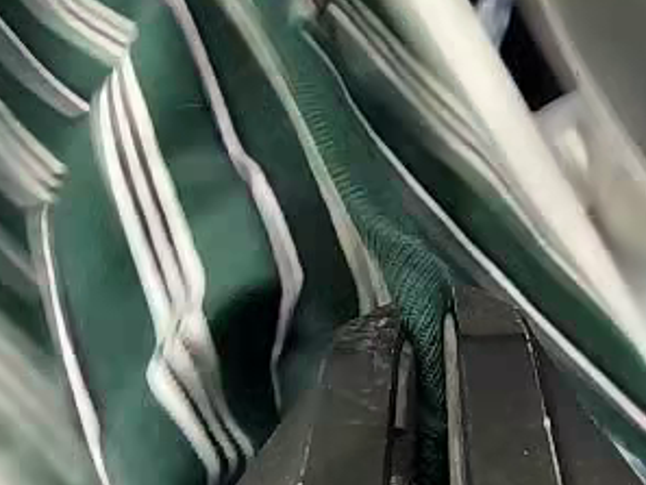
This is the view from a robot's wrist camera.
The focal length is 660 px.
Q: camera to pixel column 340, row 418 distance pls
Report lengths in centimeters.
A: 6.7 cm
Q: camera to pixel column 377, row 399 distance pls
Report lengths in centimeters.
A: 6.8 cm
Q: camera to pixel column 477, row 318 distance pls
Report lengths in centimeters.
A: 7.8 cm
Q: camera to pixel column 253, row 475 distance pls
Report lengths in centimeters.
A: 6.3 cm
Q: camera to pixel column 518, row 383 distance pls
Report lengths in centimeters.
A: 6.7 cm
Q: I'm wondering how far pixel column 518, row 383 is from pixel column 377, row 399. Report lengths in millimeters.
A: 15 mm
